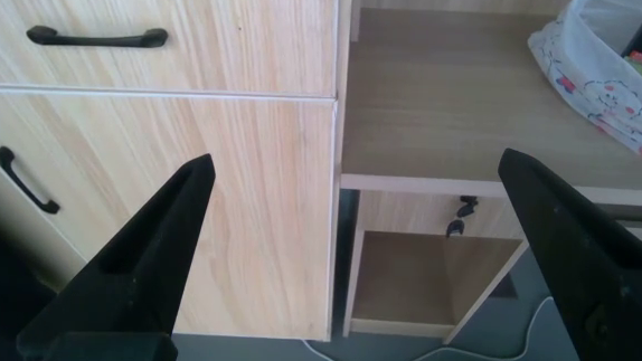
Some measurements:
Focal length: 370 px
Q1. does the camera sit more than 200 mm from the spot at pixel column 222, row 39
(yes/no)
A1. Yes.

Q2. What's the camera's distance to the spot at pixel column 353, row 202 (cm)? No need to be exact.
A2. 58 cm.

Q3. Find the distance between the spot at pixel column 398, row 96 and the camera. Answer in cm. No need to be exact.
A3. 56 cm.

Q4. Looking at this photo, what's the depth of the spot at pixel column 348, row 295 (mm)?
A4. 790 mm.

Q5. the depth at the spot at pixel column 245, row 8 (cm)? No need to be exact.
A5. 31 cm.

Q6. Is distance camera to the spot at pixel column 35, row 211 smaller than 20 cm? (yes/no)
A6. No.

